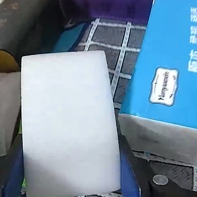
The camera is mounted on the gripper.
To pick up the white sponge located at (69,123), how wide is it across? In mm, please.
roughly 49 millimeters
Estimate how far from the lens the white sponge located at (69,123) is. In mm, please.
roughly 102 millimeters
